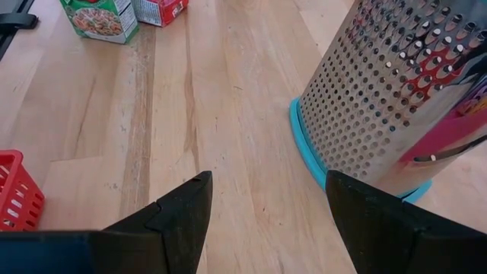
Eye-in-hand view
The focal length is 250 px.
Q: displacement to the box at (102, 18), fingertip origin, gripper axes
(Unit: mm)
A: 194 left, 90 up, 251 forward
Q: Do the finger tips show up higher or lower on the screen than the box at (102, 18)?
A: lower
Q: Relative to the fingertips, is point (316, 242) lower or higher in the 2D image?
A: lower
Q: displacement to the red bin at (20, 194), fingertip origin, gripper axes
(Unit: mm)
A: 173 left, 45 down, 56 forward
